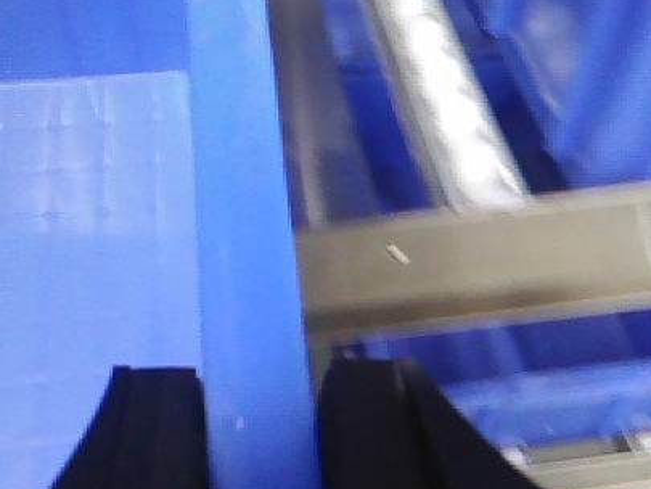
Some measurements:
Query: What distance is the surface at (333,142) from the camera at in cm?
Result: 41.7 centimetres.
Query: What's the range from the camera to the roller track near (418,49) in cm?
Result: 45.8 centimetres.
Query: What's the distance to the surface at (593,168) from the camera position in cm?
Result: 38.6 centimetres.
